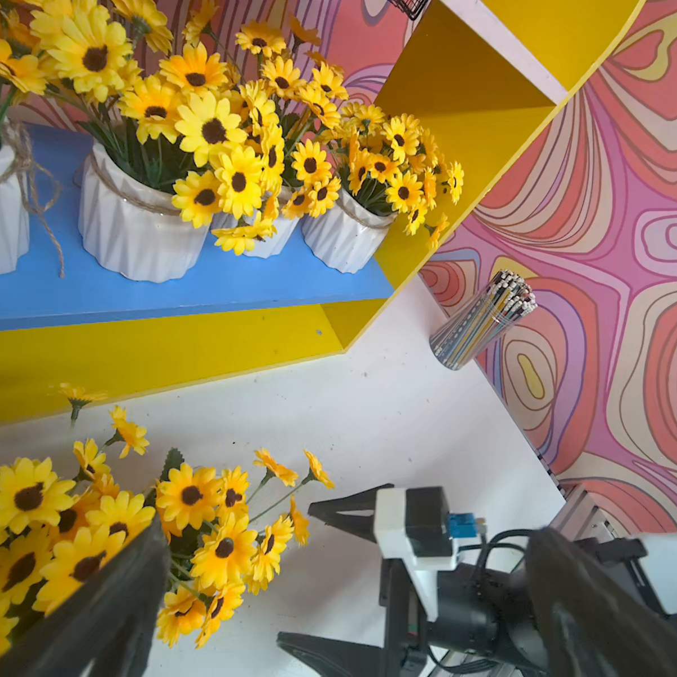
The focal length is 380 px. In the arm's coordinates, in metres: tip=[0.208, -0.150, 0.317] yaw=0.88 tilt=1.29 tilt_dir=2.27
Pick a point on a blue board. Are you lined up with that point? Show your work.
Blue board: at (280, 280)
Where the gripper would land, going straight down: (128, 664)
Gap right in the image ≈ 0.019 m
Gap up in the image ≈ 0.279 m
Image right, in the arm's axes = (cos(yaw), sin(yaw)) = (cos(0.88), sin(0.88)) = (0.637, 0.771)
Image up, in the arm's axes = (-sin(yaw), cos(yaw)) = (-0.771, 0.637)
Move = gap right × image right + gap up × image up = 0.019 × (0.637, 0.771) + 0.279 × (-0.771, 0.637) = (-0.203, 0.192) m
Goal = tip + move = (0.208, -0.150) + (-0.203, 0.192) = (0.005, 0.042) m
Length of the move = √((-0.203)² + 0.192²) = 0.279 m
Lined up (within 0.02 m)? 0.279 ≥ 0.02, so no
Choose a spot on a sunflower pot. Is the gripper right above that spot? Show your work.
Sunflower pot: at (141, 243)
Where the gripper would land, going straight down: (128, 664)
Gap right in the image ≈ -0.099 m (measured in the arm's xy plane; from this camera angle, the point appears right of the landing spot)
Gap up in the image ≈ 0.204 m
Image right, in the arm's axes = (cos(yaw), sin(yaw)) = (cos(0.88), sin(0.88)) = (0.637, 0.771)
Image up, in the arm's axes = (-sin(yaw), cos(yaw)) = (-0.771, 0.637)
Move = gap right × image right + gap up × image up = -0.099 × (0.637, 0.771) + 0.204 × (-0.771, 0.637) = (-0.220, 0.054) m
Goal = tip + move = (0.208, -0.150) + (-0.220, 0.054) = (-0.012, -0.096) m
Length of the move = √((-0.220)² + 0.054²) = 0.227 m
Lined up (within 0.02 m)? 0.227 ≥ 0.02, so no
